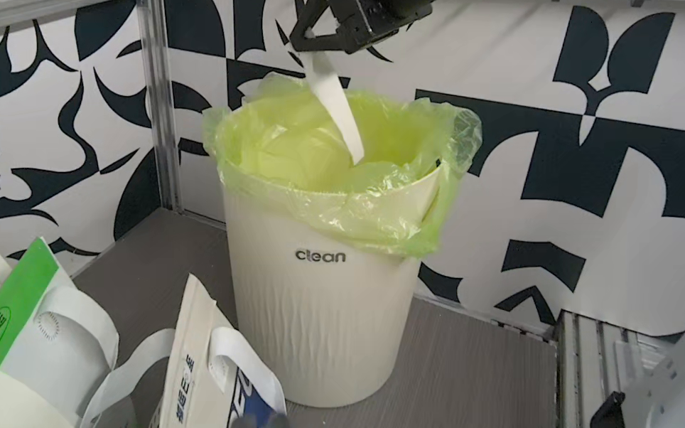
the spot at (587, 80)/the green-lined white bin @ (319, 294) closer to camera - the green-lined white bin @ (319, 294)
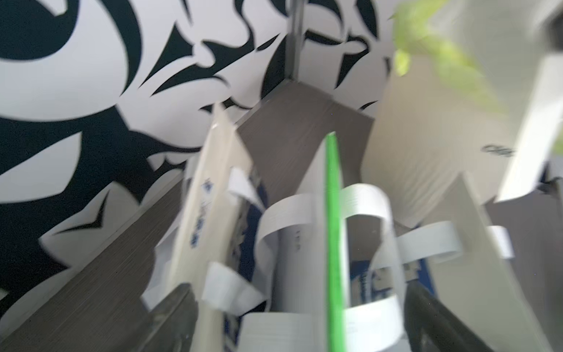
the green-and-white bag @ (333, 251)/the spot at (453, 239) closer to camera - the green-and-white bag @ (333, 251)
